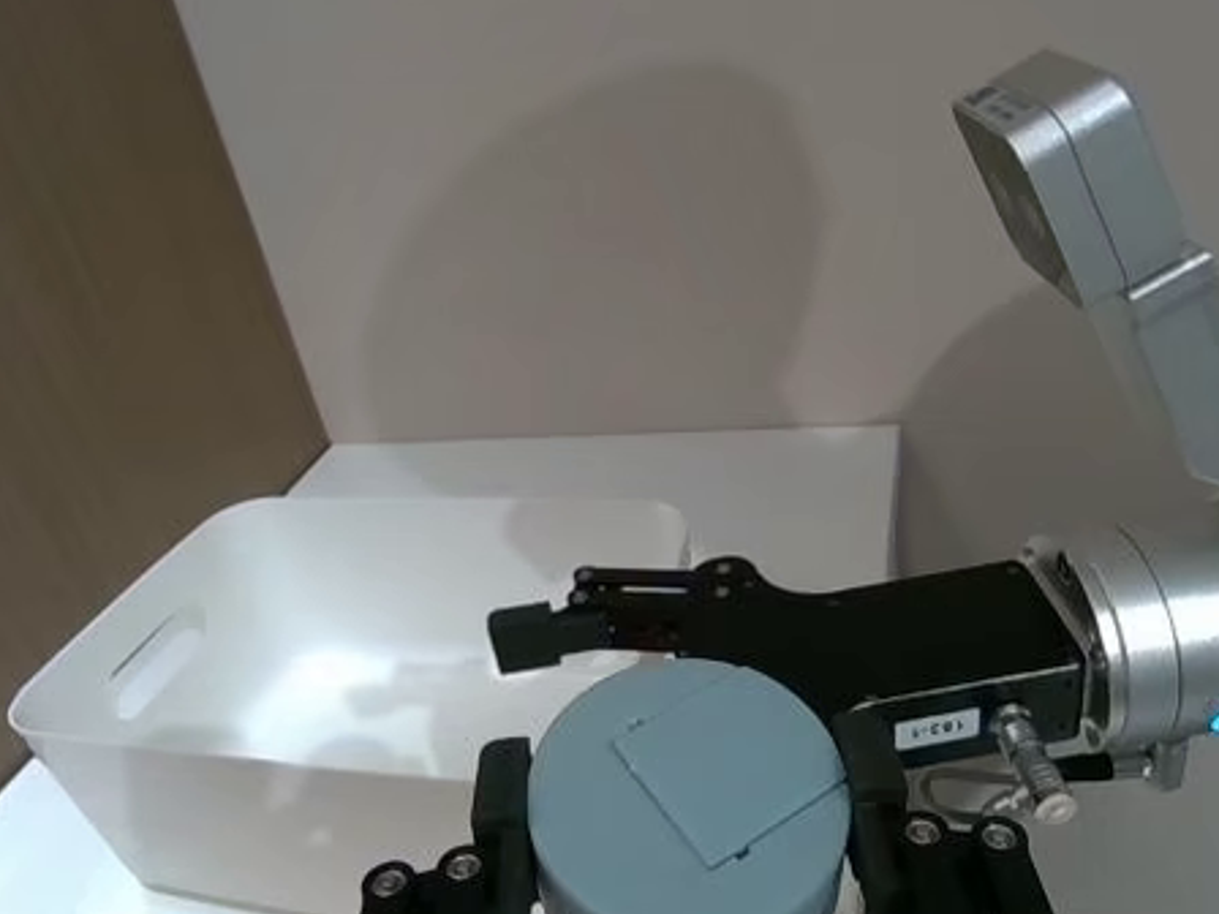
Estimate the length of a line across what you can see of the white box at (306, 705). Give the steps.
Physical span ≈ 26.8 cm
Endpoints: (129, 863), (536, 501)
Span in pixels = √((536 − 129)² + (863 − 501)²) = 545 px
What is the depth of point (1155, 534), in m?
0.276
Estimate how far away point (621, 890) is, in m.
0.159
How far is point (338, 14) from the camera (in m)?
0.731
